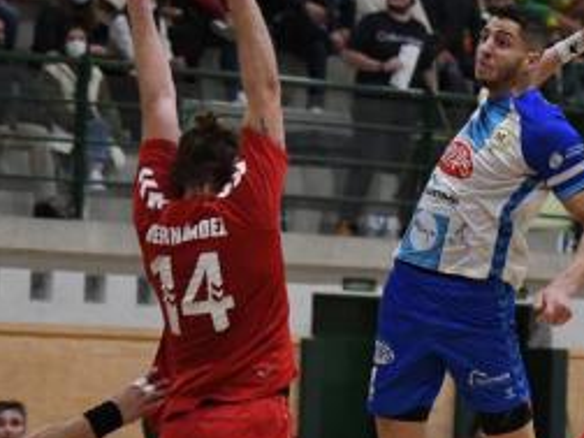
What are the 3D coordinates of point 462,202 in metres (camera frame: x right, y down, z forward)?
(0.68, -0.06, 11.56)

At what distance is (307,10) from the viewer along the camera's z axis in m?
24.3

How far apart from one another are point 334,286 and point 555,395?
231cm

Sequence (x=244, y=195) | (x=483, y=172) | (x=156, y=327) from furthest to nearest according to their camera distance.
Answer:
(x=156, y=327) → (x=483, y=172) → (x=244, y=195)

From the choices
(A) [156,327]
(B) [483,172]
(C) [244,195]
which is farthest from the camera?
(A) [156,327]

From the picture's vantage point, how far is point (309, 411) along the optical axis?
22.5 metres

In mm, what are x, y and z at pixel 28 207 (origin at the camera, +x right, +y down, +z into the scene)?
(-1912, -84, 21201)

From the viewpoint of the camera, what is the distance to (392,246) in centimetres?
2230

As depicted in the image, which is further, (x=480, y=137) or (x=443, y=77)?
(x=443, y=77)

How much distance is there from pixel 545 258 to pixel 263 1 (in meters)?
3.45

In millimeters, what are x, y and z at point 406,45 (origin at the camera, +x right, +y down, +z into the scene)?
(974, -1477, 24632)

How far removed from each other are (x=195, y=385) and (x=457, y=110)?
1308 cm

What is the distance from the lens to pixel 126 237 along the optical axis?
2145cm

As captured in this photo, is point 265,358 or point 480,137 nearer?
point 265,358

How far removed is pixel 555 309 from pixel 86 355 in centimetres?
1140

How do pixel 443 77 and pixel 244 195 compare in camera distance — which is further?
pixel 443 77

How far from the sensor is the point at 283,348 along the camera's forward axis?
9.66 m

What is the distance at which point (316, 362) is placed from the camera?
73.7ft

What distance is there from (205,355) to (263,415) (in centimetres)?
27

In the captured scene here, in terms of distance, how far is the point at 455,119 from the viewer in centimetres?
2244

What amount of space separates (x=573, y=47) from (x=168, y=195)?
8.78ft

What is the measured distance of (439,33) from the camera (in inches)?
1010

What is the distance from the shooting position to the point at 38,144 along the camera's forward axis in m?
21.0
